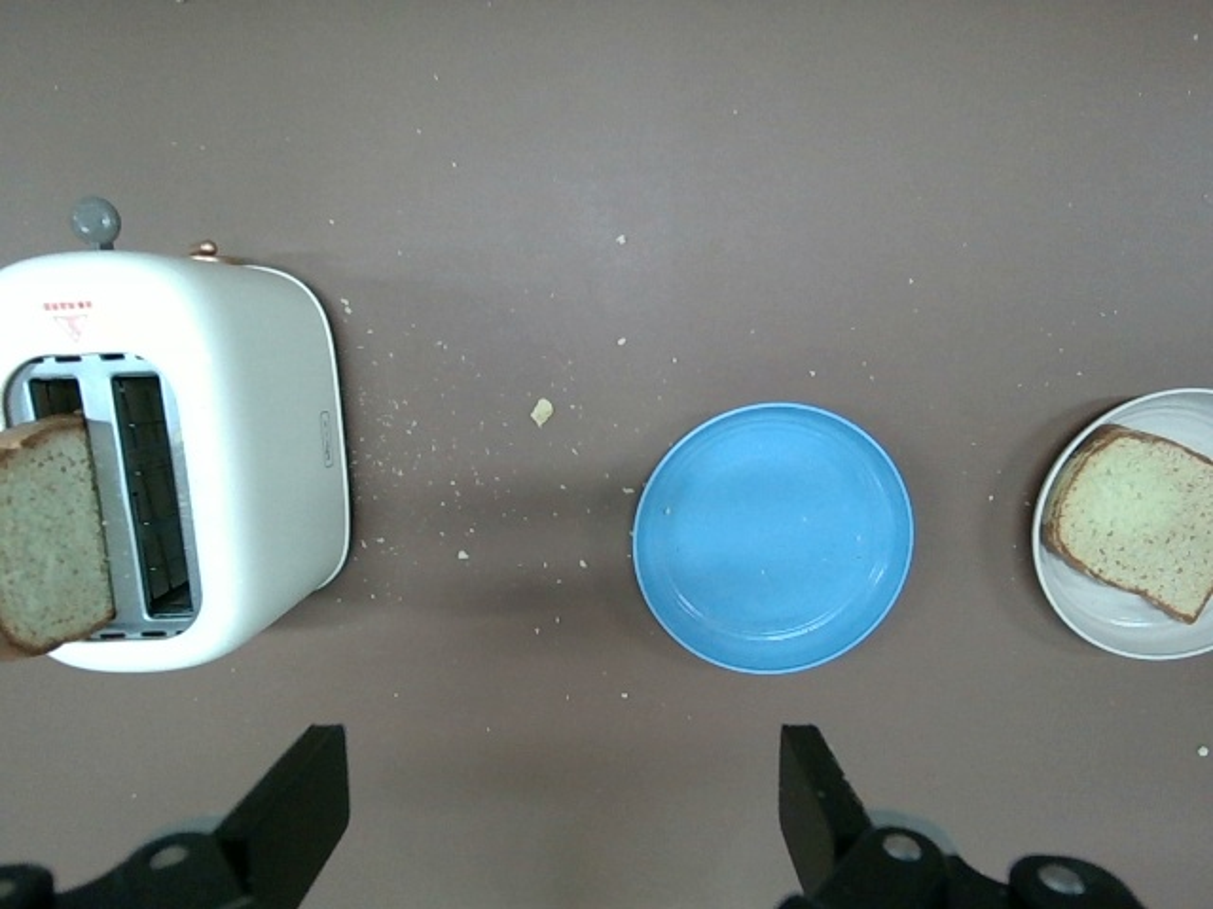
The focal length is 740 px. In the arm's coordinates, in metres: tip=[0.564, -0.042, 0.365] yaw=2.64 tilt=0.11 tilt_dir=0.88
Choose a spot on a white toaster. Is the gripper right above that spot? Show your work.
White toaster: at (196, 360)
Going straight down, the gripper lands at: (608, 448)
Gap right in the image ≈ -0.200 m
Gap up in the image ≈ 0.077 m
Image right, in the arm's axes = (cos(yaw), sin(yaw)) = (cos(2.64), sin(2.64)) = (-0.877, 0.481)
Image up, in the arm's axes = (-sin(yaw), cos(yaw)) = (-0.481, -0.877)
Move = gap right · image right + gap up · image up = -0.200 · (-0.877, 0.481) + 0.077 · (-0.481, -0.877) = (0.138, -0.164) m
Goal = tip + move = (0.564, -0.042) + (0.138, -0.164) = (0.702, -0.206) m
Distance to move = √(0.138² + (-0.164)²) = 0.214 m
Lined up (within 0.02 m)? 0.214 ≥ 0.02, so no
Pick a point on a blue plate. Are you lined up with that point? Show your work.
Blue plate: at (772, 540)
Going straight down, the gripper lands at: (608, 448)
Gap right in the image ≈ 0.119 m
Gap up in the image ≈ -0.069 m
Image right, in the arm's axes = (cos(yaw), sin(yaw)) = (cos(2.64), sin(2.64)) = (-0.877, 0.481)
Image up, in the arm's axes = (-sin(yaw), cos(yaw)) = (-0.481, -0.877)
Move = gap right · image right + gap up · image up = 0.119 · (-0.877, 0.481) + (-0.069) · (-0.481, -0.877) = (-0.071, 0.118) m
Goal = tip + move = (0.564, -0.042) + (-0.071, 0.118) = (0.493, 0.076) m
Distance to move = √((-0.071)² + 0.118²) = 0.138 m
Lined up (within 0.02 m)? 0.138 ≥ 0.02, so no
